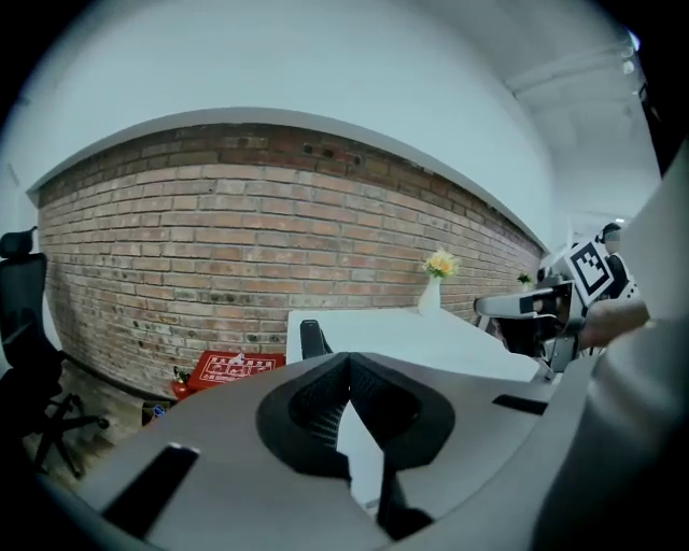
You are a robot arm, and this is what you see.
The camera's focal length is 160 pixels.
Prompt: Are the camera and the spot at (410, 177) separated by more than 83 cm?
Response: No.

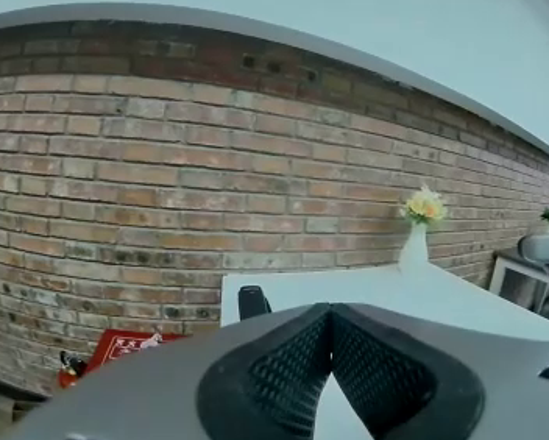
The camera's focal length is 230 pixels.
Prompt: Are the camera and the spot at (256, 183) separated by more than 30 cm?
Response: Yes.

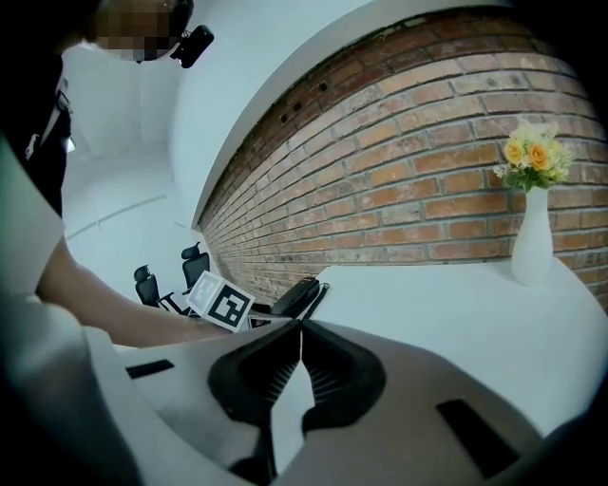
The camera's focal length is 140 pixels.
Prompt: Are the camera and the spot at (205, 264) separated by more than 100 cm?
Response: Yes.

